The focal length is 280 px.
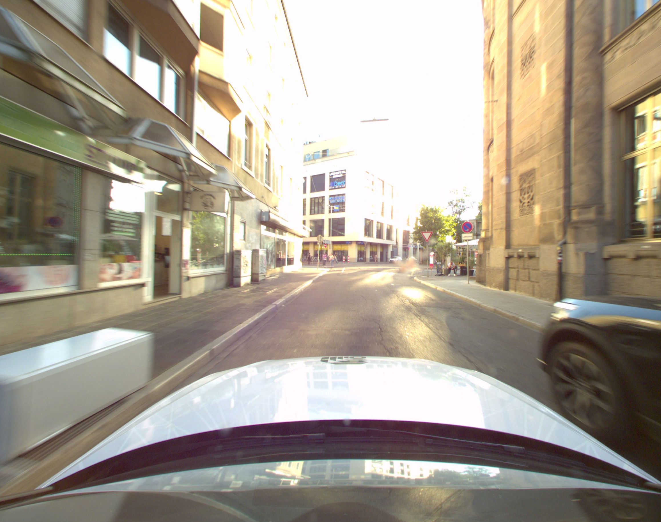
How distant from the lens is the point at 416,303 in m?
8.35

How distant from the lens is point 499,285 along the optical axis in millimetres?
11446

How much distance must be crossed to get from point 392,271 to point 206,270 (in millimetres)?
18069

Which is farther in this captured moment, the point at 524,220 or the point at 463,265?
the point at 463,265

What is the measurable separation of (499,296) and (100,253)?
1120cm

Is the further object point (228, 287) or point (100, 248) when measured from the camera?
point (228, 287)

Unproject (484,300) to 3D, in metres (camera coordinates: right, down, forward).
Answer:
(5.10, 1.27, 9.05)

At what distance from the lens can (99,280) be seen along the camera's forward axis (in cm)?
558

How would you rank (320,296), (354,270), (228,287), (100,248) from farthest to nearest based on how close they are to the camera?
(354,270) → (228,287) → (320,296) → (100,248)

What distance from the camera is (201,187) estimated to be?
924 centimetres

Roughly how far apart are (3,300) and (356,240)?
4766 cm

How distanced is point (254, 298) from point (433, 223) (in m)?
40.2

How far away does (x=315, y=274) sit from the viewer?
64.8ft

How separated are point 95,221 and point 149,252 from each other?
1638 millimetres

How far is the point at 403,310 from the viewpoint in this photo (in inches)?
285

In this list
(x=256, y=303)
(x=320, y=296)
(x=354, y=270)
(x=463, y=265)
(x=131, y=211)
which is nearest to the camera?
(x=131, y=211)

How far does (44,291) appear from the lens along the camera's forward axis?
15.3 ft

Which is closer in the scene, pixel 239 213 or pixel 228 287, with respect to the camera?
pixel 228 287

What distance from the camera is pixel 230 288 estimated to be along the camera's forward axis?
1073 cm

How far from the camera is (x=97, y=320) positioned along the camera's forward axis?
18.3 feet

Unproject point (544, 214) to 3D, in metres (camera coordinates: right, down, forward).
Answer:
(7.00, -1.51, 8.82)

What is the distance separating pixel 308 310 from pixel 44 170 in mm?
6140

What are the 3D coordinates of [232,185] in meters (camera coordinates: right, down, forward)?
(-3.15, -2.39, 8.98)
